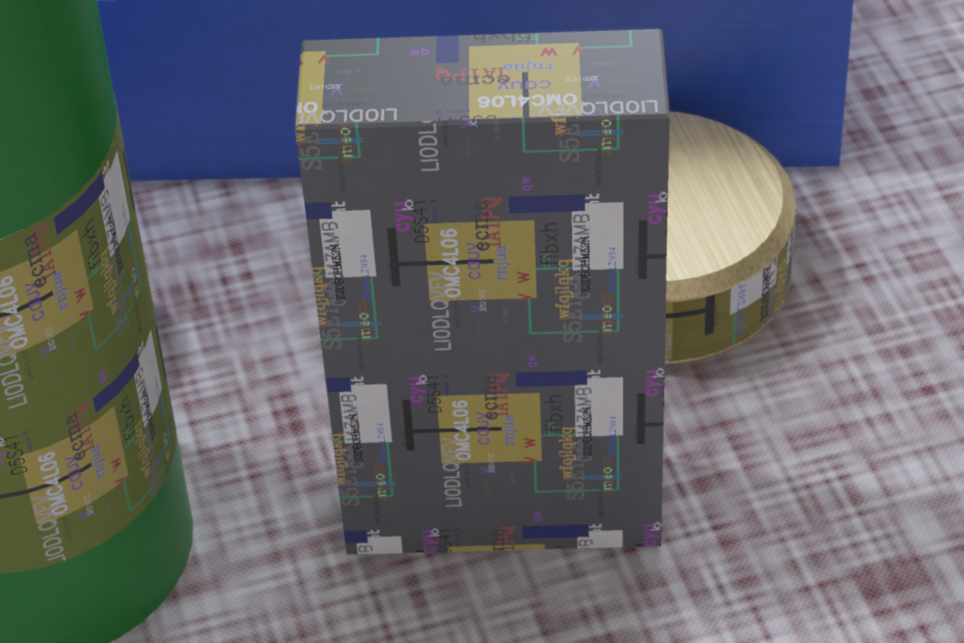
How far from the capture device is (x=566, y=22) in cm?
77.6

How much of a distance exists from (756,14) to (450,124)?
207mm

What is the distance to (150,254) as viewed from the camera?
31.47 inches

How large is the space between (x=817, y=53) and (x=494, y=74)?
0.678 feet

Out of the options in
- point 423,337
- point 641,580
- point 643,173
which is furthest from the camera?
point 641,580

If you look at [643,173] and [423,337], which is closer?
[643,173]

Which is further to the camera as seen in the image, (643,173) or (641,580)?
(641,580)

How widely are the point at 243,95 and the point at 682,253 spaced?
0.157m

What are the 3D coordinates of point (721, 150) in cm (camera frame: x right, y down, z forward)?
(7.4, -5.3, 77.2)

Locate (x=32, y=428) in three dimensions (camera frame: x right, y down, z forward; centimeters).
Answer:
(-11.2, 2.7, 62.2)

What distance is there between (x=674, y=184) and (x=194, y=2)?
0.521ft

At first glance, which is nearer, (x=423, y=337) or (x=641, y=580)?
(x=423, y=337)

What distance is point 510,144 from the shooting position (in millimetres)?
598

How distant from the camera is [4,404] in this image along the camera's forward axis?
61.3 cm

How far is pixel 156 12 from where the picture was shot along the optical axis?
2.542 feet

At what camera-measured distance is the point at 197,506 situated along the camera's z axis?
723 mm

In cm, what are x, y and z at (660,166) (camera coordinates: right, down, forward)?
(4.3, -3.7, 60.4)

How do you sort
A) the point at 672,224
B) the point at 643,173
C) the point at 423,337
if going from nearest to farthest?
the point at 643,173 < the point at 423,337 < the point at 672,224

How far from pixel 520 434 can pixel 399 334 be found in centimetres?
5.0

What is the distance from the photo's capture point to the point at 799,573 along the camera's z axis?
0.697 meters

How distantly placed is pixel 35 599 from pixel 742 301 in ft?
0.741

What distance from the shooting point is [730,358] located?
29.81 inches

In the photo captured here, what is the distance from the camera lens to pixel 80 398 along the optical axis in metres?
0.626
